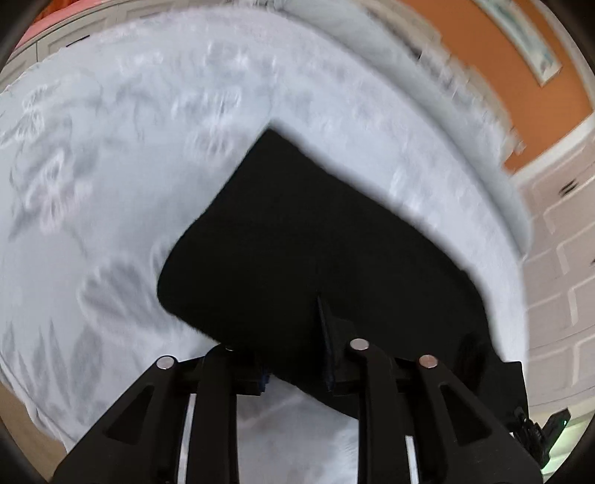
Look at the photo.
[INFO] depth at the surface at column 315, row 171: 201 mm
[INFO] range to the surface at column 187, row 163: 163 mm
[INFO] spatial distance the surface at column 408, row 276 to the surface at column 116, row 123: 316 mm
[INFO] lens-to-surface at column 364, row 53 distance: 613 mm
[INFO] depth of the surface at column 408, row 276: 203 mm
